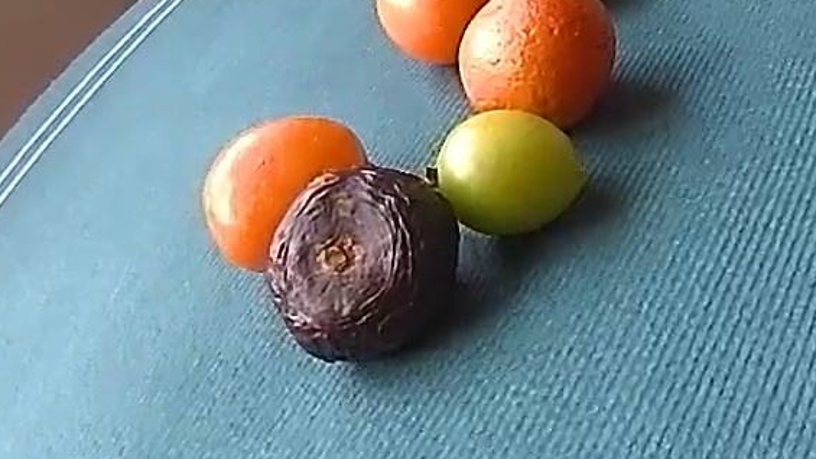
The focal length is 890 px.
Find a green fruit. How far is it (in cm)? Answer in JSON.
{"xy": [511, 171], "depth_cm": 18.1}
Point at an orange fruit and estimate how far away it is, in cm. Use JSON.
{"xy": [254, 178], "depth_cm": 19.8}
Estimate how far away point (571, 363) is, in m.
0.167
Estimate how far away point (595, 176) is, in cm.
19.9
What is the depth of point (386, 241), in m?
0.176
